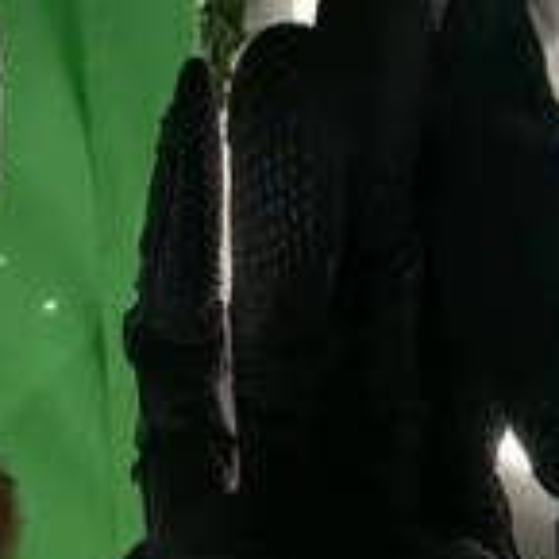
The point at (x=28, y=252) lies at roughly 113.2 cm from the camera.
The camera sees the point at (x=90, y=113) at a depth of 116.8 cm.
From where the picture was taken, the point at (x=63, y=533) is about 131.7 cm away.
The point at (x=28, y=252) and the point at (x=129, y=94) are 34.1 cm apart.
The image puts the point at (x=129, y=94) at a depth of 120.5 cm.
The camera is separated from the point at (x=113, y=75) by 118.1 cm.
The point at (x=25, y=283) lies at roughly 113.6 cm from the camera.
